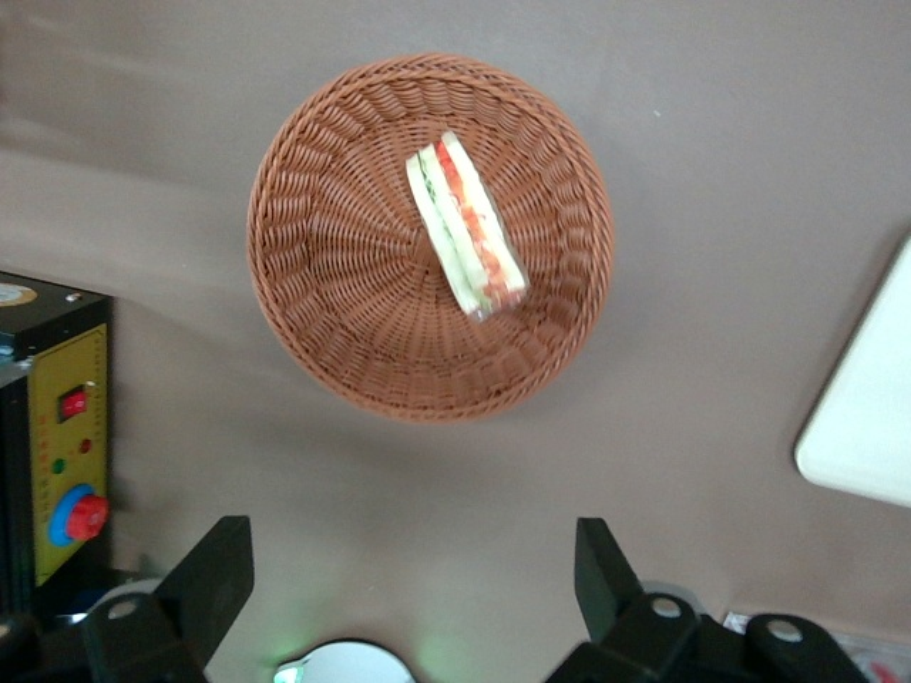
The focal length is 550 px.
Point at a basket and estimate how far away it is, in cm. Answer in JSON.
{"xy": [329, 256], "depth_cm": 48.8}
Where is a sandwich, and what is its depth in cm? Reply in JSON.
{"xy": [466, 222], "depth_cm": 39.3}
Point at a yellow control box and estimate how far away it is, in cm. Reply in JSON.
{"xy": [64, 457], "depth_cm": 49.1}
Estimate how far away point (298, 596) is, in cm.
63.5
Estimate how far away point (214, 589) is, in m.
0.125
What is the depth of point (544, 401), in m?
0.541
